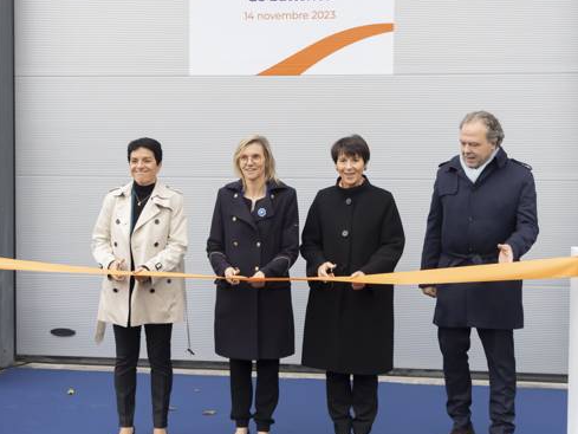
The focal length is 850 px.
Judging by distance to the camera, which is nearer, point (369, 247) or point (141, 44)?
point (369, 247)

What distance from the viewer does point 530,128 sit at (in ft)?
21.3

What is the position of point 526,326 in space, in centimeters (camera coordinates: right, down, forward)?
(185, 85, 662)

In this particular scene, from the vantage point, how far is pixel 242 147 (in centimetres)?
470

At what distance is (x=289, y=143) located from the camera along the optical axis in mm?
6721

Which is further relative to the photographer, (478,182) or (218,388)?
(218,388)

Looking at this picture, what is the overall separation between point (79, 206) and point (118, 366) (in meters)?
2.41

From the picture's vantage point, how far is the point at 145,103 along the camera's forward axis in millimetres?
6842

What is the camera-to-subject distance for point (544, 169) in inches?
255

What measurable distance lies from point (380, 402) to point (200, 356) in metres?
1.67

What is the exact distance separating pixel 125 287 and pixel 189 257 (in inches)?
82.4

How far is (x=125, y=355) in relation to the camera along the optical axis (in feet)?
15.9

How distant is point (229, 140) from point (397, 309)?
1.90 m

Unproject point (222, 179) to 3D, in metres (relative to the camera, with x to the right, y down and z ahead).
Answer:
(-0.53, -0.30, 6.80)

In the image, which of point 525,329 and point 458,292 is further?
point 525,329

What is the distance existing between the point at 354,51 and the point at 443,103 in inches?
31.6

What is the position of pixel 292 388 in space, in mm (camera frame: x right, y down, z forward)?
(26, 1279, 6321)

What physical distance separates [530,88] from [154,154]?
314 cm

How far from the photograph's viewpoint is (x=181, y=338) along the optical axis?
6.91 m

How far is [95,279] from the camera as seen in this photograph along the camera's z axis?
22.9 ft

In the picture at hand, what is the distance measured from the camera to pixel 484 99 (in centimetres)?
651
